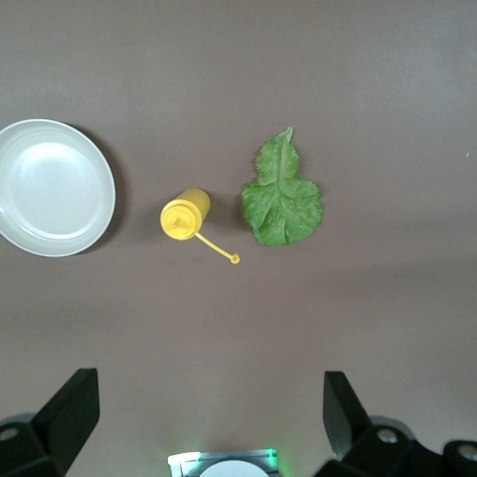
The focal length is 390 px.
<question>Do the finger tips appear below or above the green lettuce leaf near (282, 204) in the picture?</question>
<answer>below</answer>
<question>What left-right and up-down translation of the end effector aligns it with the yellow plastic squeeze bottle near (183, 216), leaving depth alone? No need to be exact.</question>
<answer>5 centimetres left / 6 centimetres up</answer>
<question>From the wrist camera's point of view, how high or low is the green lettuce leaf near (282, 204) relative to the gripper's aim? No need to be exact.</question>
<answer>7 centimetres up</answer>
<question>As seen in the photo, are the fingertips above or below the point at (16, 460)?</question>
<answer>above</answer>
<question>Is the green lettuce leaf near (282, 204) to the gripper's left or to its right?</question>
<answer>right</answer>
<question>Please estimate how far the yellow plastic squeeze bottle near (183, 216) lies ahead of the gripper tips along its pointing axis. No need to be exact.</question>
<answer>27 centimetres</answer>
